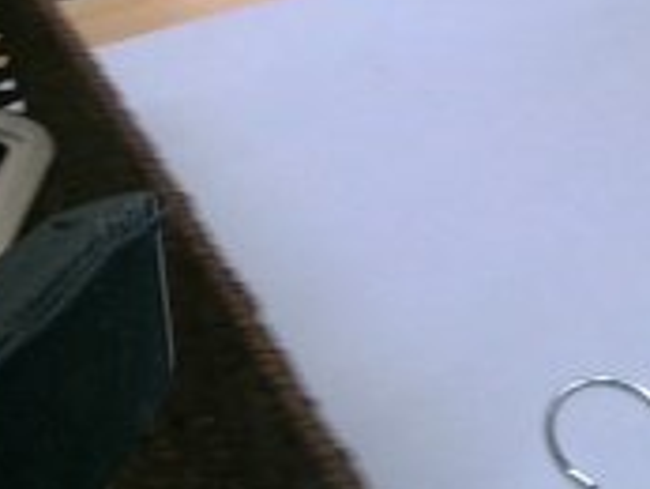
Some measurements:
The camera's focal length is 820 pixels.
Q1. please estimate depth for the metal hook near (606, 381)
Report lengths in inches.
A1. 11.8

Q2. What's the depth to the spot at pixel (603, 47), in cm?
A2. 45.9

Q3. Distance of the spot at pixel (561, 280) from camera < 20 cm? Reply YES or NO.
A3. NO

